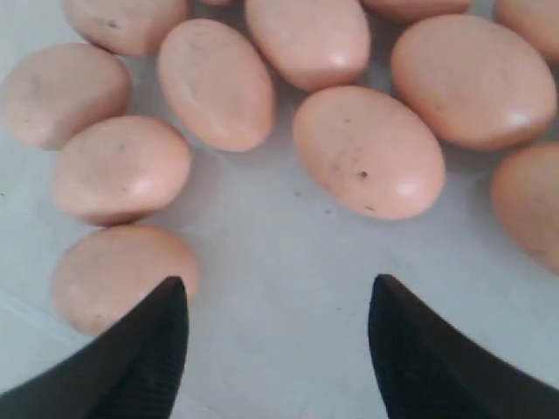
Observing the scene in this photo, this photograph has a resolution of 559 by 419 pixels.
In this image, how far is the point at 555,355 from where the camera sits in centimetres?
16.4

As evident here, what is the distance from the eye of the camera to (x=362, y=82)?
7.60 inches

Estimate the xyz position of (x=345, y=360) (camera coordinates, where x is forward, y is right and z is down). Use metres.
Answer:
(0.180, 0.028, 0.071)

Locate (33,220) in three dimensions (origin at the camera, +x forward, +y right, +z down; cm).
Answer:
(22.2, -12.5, 1.5)

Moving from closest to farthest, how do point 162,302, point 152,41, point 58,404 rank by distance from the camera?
point 58,404, point 162,302, point 152,41

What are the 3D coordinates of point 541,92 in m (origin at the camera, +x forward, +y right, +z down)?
(0.139, 0.085, -0.032)

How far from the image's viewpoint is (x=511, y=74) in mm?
140

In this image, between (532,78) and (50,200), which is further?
(50,200)

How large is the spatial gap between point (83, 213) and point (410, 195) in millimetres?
121

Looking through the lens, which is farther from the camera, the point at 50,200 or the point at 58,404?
the point at 50,200

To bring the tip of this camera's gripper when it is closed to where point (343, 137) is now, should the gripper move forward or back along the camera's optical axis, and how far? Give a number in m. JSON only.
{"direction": "forward", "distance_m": 0.026}

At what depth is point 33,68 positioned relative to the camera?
0.18 meters

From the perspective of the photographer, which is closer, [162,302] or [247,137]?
[162,302]

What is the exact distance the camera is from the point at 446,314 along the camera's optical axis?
0.572 feet

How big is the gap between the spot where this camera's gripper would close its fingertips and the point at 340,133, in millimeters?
62

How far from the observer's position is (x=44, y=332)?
0.21m

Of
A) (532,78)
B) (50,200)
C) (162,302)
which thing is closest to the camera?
(162,302)

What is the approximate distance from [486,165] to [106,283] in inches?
6.23

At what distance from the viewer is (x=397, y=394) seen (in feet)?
0.33

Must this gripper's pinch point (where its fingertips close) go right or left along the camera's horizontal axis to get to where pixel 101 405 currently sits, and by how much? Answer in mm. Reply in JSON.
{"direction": "left", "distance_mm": 25}

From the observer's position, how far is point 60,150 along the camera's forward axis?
0.598 ft

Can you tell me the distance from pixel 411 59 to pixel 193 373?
15.9 cm

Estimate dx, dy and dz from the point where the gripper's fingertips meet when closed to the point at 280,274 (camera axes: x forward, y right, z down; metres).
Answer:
(0.071, 0.002, 0.005)

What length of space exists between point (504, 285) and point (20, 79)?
21.1cm

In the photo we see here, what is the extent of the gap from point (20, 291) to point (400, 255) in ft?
0.61

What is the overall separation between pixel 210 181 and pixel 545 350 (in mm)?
154

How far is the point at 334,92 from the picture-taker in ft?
0.51
